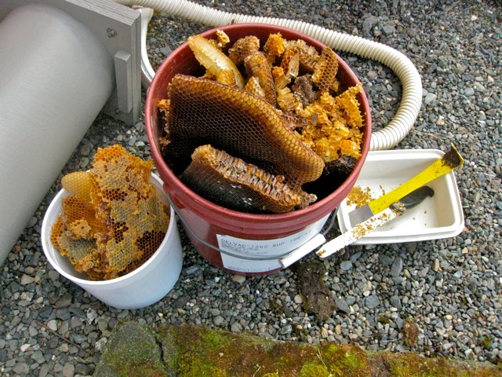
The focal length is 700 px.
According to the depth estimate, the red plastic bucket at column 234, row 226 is 86 centimetres from the camera.
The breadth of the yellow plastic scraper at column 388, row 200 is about 4 centimetres.
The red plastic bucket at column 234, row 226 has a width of 32 centimetres.
